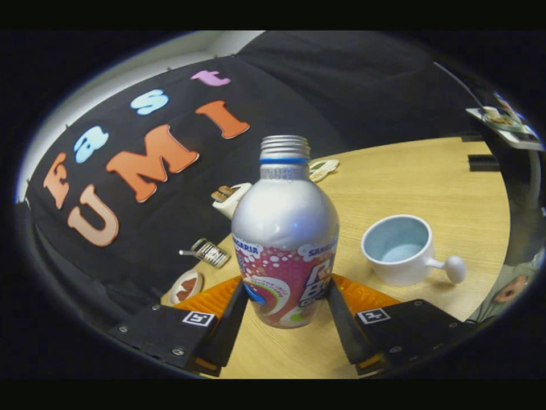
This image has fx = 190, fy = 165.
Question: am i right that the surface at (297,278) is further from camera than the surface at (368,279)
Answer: No.

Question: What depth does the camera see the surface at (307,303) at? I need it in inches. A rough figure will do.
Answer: 4 in or so.

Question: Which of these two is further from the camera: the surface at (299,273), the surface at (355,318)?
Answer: The surface at (299,273) lies farther out.

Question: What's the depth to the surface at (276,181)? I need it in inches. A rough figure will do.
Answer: Estimated at 4 in.

